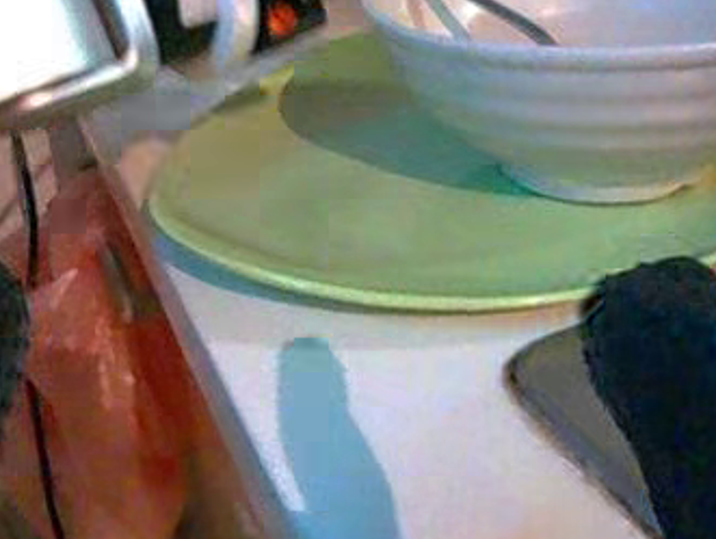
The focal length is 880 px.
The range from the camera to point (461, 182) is 30 centimetres.
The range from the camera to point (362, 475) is 21 centimetres.
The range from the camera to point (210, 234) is 28 centimetres.
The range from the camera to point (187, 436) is 55 centimetres.
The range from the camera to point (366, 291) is 25 centimetres.
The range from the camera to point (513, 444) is 21 centimetres.
